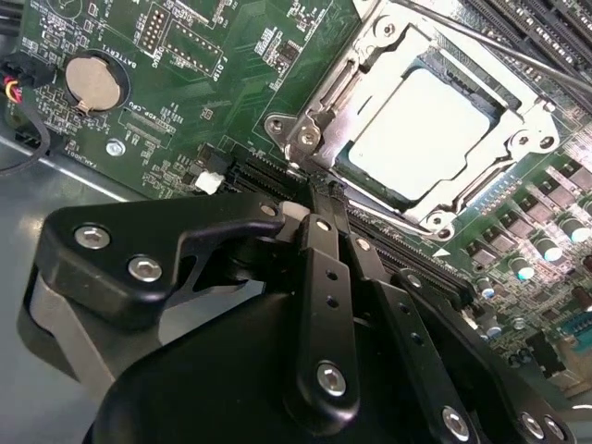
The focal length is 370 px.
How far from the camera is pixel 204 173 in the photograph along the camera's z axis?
141 millimetres

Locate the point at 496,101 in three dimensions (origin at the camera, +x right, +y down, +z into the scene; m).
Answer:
(0.074, -0.044, 0.133)

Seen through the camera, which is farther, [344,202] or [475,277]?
[475,277]

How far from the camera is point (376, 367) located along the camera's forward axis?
7.9 centimetres

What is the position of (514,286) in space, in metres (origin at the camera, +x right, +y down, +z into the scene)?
(0.116, 0.035, 0.192)

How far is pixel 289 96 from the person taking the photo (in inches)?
5.53

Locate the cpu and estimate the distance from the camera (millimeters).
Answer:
[431,124], 136 millimeters

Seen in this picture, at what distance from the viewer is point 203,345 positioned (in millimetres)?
65

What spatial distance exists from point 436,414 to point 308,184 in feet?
0.335

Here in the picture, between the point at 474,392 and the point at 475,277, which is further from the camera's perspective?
the point at 475,277

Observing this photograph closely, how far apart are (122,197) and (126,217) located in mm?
93

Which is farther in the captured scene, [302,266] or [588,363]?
[588,363]

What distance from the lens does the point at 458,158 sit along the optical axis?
145 millimetres

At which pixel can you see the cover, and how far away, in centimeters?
(370, 69), 12.8 centimeters

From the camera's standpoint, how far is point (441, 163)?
14.6cm

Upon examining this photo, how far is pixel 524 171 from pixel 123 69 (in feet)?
0.548

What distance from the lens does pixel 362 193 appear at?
0.159 metres

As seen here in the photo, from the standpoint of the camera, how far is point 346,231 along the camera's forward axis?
0.426ft

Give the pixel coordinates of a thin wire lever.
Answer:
(502, 46)

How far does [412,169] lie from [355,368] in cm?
10.0
